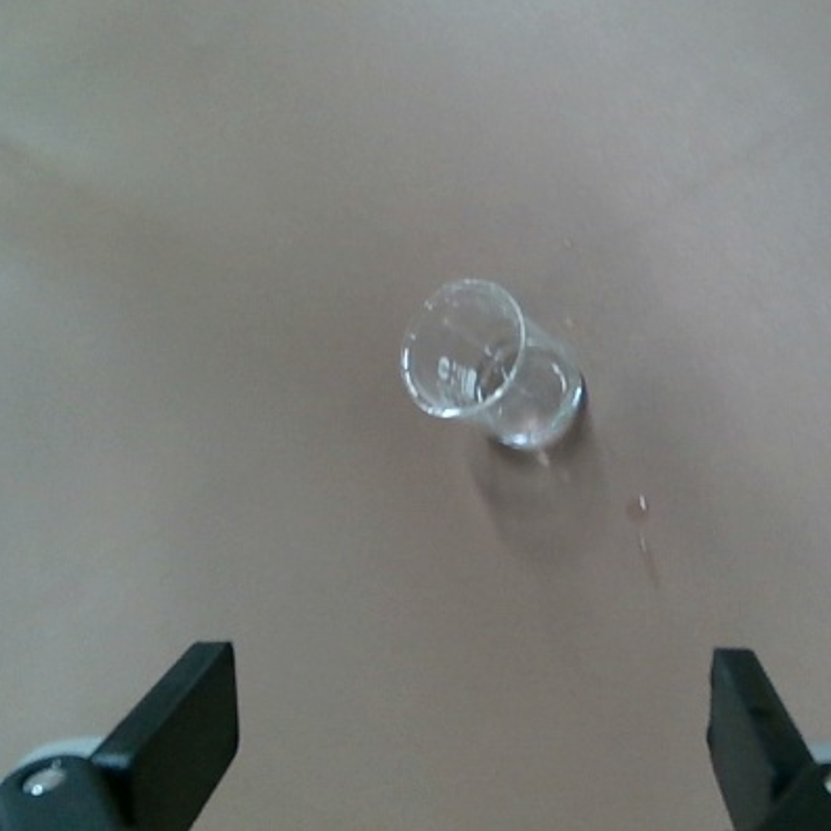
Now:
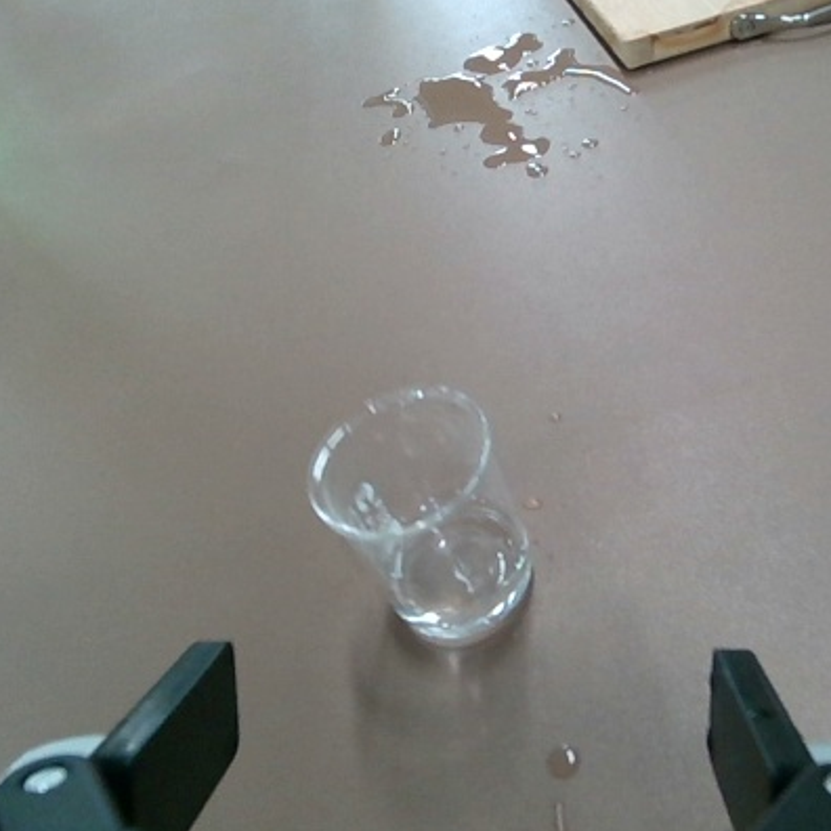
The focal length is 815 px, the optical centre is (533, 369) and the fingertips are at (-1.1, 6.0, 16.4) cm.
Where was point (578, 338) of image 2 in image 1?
[571, 162]
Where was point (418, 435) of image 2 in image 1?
[467, 313]
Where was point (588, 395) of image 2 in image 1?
[591, 216]
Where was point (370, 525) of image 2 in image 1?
[456, 387]
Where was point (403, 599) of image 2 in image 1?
[499, 430]
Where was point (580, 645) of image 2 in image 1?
[636, 428]
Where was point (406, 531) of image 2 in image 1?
[490, 401]
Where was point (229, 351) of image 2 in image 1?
[283, 245]
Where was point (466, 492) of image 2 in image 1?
[521, 351]
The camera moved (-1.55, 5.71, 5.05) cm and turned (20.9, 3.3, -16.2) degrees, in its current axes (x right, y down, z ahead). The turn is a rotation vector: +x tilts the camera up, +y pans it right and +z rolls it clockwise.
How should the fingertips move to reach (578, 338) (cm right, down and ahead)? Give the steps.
In image 1: (571, 162)
Lens distortion: small
Corrected for the turn = (571, 162) rotated by (-20.9, -3.3, 16.2) degrees = (537, 472)
Disparity in y = 472 - 338 = 134 px
Pixels from centre = 472 - 369 = 103 px
Depth = (focal length × move down - pixels from centre × move ahead) / disparity = (815 × 5.71 - 103 × 5.05) / 134 = (4653.65 - 520.15) / 134 = 4133.5 / 134 = 30.8 cm
Right of the camera = (x - centre x) × depth / focal length = (578 - 533) × 30.8 / 815 = 1.7 cm
Down from the camera = (y - centre y) × depth / focal length = (338 - 369) × 30.8 / 815 = -1.2 cm
From the fingertips = (right, down, depth) - fingertips = (1.7, -1.2, 30.8) - (-1.1, 6.0, 16.4) = (2.8, -7.2, 14.4) cm
Between the fingers? no
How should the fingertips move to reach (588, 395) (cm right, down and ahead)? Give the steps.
In image 1: (591, 216)
Lens distortion: small
Corrected for the turn = (591, 216) rotated by (-20.9, -3.3, 16.2) degrees = (542, 528)
Disparity in y = 528 - 395 = 133 px
Pixels from centre = 528 - 369 = 159 px
Depth = (focal length × move down - pixels from centre × move ahead) / disparity = (815 × 5.71 - 159 × 5.05) / 133 = (4653.65 - 802.95) / 133 = 3850.7 / 133 = 29.0 cm
Right of the camera = (x - centre x) × depth / focal length = (588 - 533) × 29.0 / 815 = 2.0 cm
Down from the camera = (y - centre y) × depth / focal length = (395 - 369) × 29.0 / 815 = 0.9 cm
From the fingertips = (right, down, depth) - fingertips = (2.0, 0.9, 29.0) - (-1.1, 6.0, 16.4) = (3.1, -5.1, 12.6) cm
Between the fingers? no
